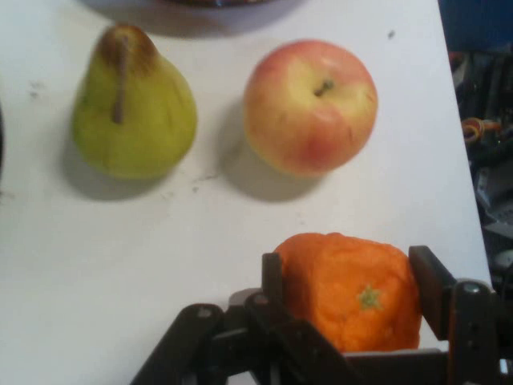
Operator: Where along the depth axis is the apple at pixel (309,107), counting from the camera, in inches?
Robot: About 10.4 in
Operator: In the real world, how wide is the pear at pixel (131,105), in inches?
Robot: About 2.6 in
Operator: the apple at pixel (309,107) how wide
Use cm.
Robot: About 7.7 cm
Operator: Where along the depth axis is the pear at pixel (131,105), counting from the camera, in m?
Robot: About 0.249 m
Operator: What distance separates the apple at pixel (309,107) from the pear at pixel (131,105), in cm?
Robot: About 9.4 cm
